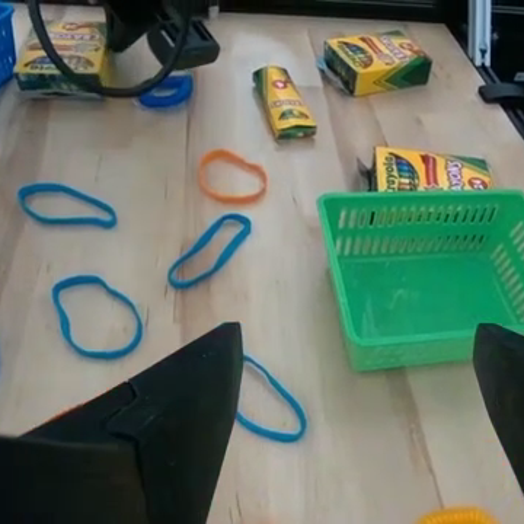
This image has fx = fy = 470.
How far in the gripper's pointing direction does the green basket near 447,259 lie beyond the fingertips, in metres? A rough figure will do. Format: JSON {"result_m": 0.24}
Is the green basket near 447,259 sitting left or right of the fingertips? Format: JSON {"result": "right"}
